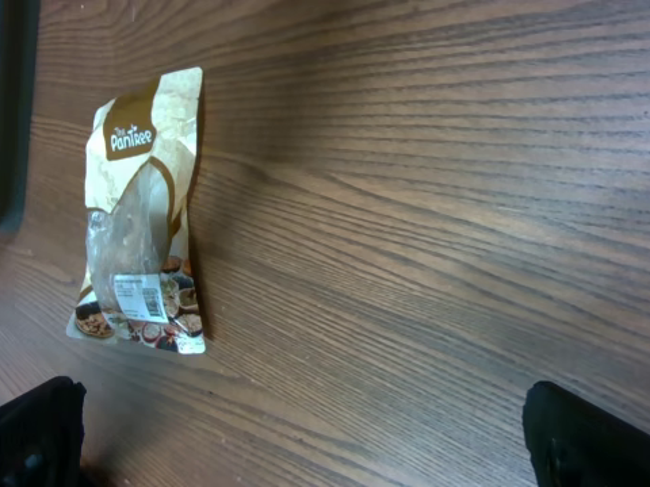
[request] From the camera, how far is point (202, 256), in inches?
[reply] 13.9
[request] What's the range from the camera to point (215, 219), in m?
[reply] 0.342
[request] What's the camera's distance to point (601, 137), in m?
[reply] 0.203
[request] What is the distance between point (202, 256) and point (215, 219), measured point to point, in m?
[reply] 0.034
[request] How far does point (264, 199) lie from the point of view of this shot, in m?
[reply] 0.314
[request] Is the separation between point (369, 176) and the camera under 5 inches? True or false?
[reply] False.
